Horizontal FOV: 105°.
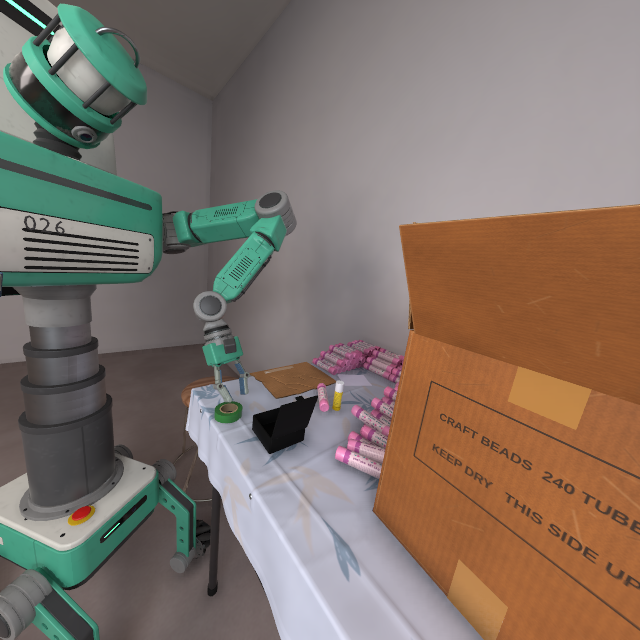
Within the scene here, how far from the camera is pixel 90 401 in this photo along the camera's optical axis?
0.59 metres

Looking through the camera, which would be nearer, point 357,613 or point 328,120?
point 357,613

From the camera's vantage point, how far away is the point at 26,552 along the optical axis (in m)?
0.55

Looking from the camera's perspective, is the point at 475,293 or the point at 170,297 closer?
the point at 475,293

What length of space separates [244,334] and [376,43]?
1.90 meters

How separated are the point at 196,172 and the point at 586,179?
115.67 inches

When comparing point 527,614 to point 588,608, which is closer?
point 588,608

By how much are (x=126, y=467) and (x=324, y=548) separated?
718mm

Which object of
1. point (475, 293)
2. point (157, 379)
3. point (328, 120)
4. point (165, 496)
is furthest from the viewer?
point (157, 379)

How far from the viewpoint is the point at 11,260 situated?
1.317 ft

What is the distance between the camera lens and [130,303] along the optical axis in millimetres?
2389

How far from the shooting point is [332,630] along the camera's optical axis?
10.28 inches

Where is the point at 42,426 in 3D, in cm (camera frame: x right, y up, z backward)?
(-61.5, -23.6, -53.9)

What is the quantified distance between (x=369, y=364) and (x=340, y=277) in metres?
0.48

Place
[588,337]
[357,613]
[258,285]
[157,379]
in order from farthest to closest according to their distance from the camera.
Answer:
1. [157,379]
2. [258,285]
3. [357,613]
4. [588,337]

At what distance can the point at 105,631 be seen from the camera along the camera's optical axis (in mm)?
671

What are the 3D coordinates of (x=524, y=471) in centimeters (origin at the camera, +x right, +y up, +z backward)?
(19.3, -14.3, -22.9)

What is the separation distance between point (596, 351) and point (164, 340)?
3.13m

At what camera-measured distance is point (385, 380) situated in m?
0.89

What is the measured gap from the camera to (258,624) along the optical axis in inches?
28.33

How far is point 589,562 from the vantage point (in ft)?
0.65

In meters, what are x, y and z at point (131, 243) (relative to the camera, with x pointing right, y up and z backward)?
(-0.451, 0.183, -0.582)

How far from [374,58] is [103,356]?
296.0 centimetres
